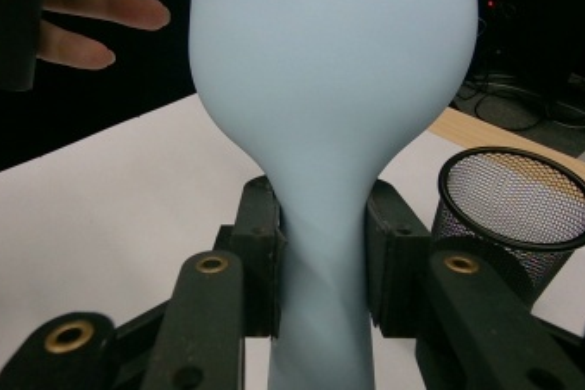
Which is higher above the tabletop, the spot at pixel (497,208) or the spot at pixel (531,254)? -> the spot at pixel (531,254)
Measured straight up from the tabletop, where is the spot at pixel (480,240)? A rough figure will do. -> 4 inches
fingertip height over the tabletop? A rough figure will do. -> 7 inches
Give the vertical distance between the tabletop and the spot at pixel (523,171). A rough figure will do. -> 3 inches
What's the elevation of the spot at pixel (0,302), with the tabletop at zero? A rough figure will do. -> 0 inches
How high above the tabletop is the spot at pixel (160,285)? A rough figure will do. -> 0 inches
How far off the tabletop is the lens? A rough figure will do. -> 10 inches
